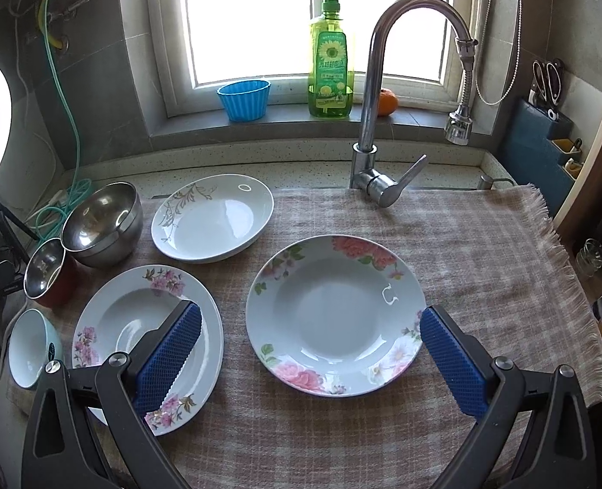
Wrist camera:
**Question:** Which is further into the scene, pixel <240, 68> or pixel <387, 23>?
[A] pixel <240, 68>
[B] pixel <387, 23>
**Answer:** [A] pixel <240, 68>

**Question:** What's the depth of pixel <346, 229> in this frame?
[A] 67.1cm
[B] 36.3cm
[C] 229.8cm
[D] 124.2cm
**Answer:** [B] 36.3cm

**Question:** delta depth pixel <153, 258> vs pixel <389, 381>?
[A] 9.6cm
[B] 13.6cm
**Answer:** [B] 13.6cm

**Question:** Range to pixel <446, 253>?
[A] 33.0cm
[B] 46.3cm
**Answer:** [A] 33.0cm

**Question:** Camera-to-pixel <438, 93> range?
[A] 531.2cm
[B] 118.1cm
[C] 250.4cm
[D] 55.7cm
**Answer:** [D] 55.7cm

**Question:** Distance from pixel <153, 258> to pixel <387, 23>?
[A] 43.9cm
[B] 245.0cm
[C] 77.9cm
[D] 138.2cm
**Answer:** [A] 43.9cm

